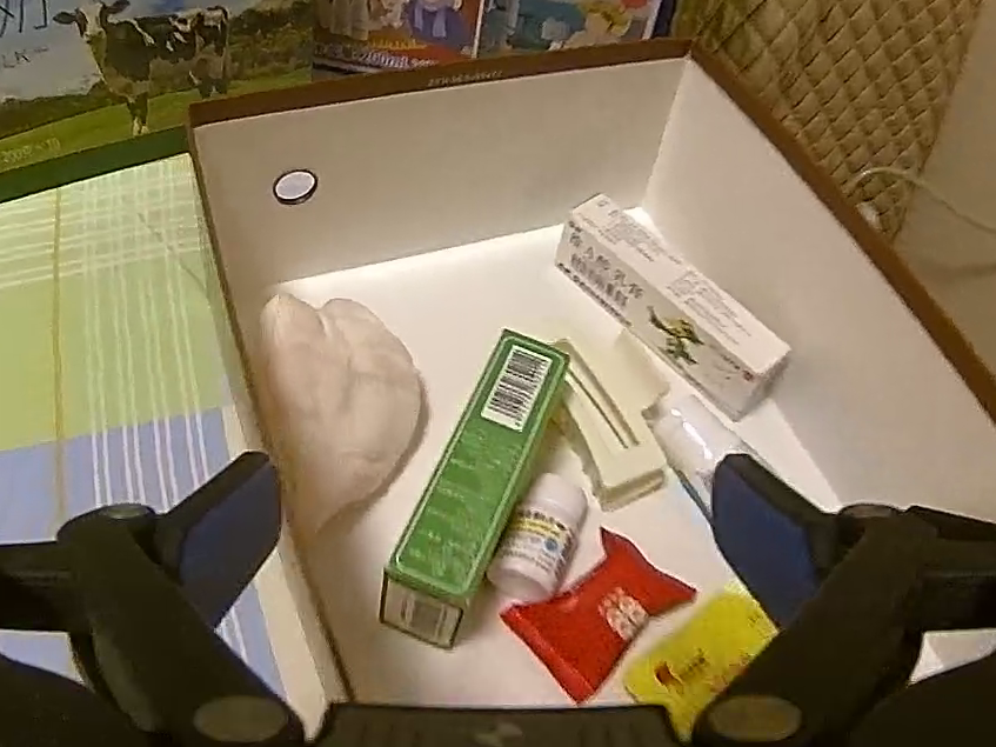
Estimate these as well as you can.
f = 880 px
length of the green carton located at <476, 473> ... 0.12m
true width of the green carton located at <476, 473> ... 0.03m
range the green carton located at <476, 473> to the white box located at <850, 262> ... 0.18m
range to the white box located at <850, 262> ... 0.35m
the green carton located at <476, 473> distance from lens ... 0.30m
